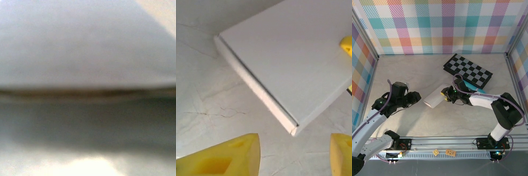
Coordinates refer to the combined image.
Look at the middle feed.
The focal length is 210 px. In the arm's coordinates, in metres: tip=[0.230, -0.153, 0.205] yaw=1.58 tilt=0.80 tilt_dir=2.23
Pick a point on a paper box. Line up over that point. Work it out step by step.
Paper box: at (296, 59)
Spot straight below the gripper: (188, 96)
Error right in the image ~ 0.090 m
Error up in the image ~ 0.042 m
Image right, in the arm's axes = (cos(yaw), sin(yaw)) = (cos(1.58), sin(1.58)) = (-0.009, 1.000)
Image up, in the arm's axes = (-sin(yaw), cos(yaw)) = (-1.000, -0.009)
Move = error right * image right + error up * image up = 0.090 * (-0.009, 1.000) + 0.042 * (-1.000, -0.009) = (-0.043, 0.090) m
Goal = tip + move = (0.230, -0.153) + (-0.043, 0.090) = (0.187, -0.063) m
Distance to move = sqrt((-0.043)**2 + 0.090**2) = 0.100 m
Lined up already (within 0.02 m)? 0.100 >= 0.02, so no
